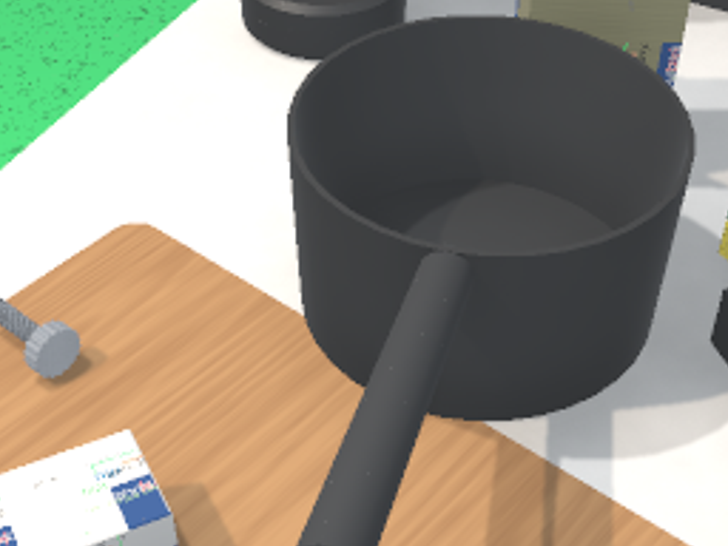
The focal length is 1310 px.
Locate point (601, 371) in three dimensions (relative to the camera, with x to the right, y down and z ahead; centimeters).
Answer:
(10.1, 4.2, 55.5)

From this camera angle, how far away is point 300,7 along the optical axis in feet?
2.427

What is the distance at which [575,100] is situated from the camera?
2.048 ft

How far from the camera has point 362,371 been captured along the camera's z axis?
56.2 centimetres

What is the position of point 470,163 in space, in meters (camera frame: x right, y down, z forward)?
(0.054, -0.055, 0.666)

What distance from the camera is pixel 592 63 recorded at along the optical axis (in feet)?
1.991

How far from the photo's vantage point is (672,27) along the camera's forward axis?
617mm

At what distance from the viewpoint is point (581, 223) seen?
0.646 metres

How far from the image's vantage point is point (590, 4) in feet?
2.002

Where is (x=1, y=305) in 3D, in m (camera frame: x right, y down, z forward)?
(-0.159, 0.015, 0.585)

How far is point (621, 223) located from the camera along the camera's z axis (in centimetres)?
63.4

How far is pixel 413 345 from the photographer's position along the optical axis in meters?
0.438
